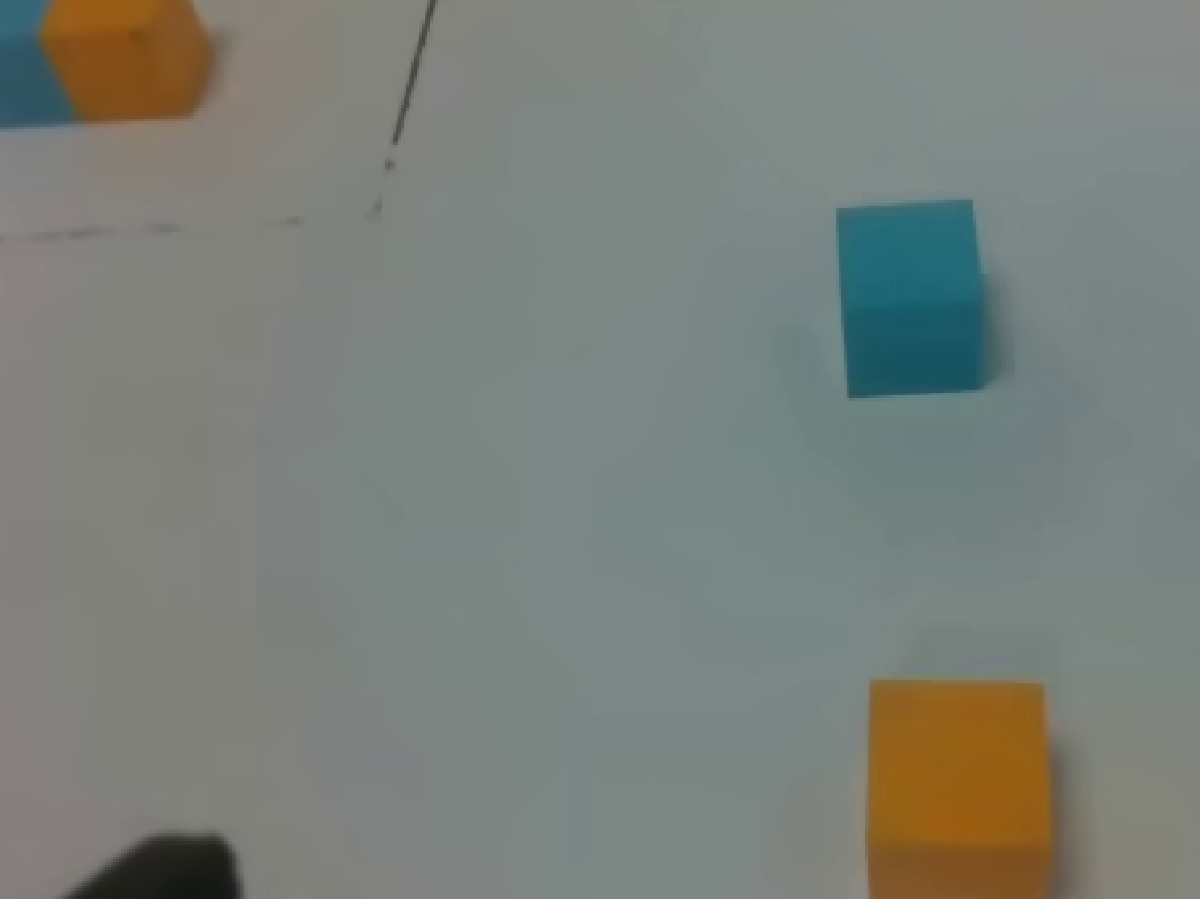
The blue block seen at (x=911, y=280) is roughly 3.9 cm across.
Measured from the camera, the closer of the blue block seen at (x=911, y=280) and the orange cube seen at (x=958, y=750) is the orange cube.
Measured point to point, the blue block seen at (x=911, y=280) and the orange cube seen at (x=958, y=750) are 14.9 cm apart.
